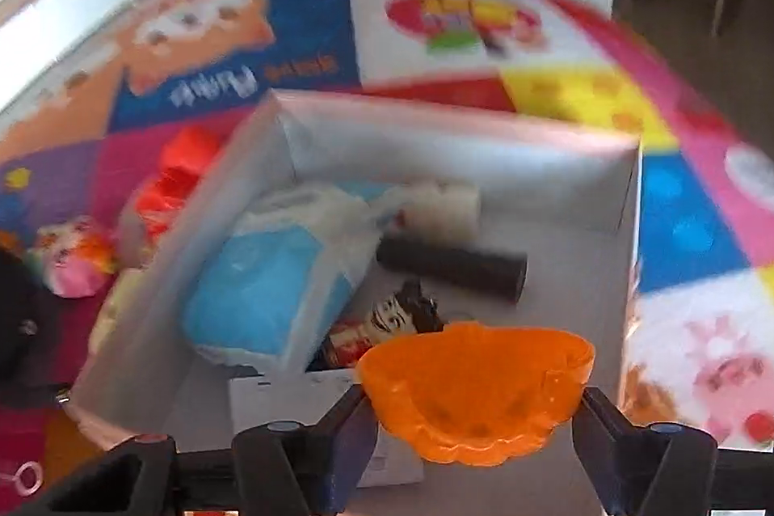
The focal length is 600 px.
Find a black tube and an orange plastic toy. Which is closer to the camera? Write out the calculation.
Black tube: at (453, 268), depth ≈ 28.9 cm
Orange plastic toy: at (477, 402), depth ≈ 12.3 cm
Comparison: 12.3 < 28.9
Closer: orange plastic toy
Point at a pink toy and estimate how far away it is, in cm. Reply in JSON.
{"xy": [73, 256], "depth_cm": 27.2}
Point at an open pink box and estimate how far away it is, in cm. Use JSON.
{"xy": [615, 188], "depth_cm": 28.8}
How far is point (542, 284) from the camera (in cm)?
29.6
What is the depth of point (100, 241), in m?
0.283
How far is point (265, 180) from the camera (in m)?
0.297
